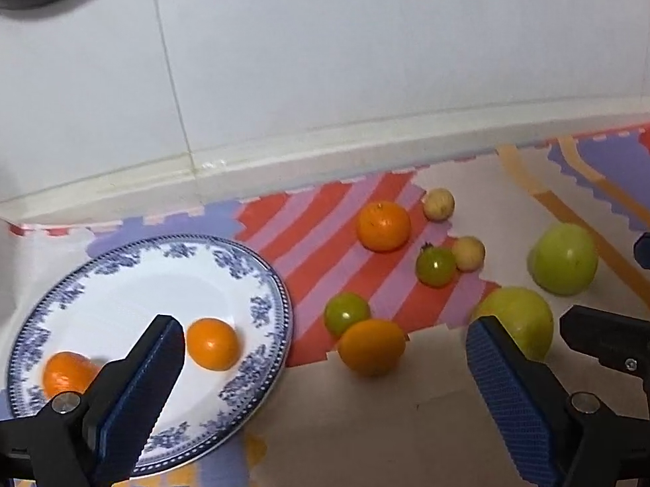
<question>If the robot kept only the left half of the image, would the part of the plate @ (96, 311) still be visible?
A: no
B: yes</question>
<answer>B</answer>
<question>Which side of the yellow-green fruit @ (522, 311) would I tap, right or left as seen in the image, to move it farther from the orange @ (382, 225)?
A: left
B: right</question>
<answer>A</answer>
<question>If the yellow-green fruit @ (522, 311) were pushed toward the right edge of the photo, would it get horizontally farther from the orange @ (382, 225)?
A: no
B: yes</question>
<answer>B</answer>
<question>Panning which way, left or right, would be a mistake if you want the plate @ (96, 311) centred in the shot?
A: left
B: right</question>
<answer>B</answer>
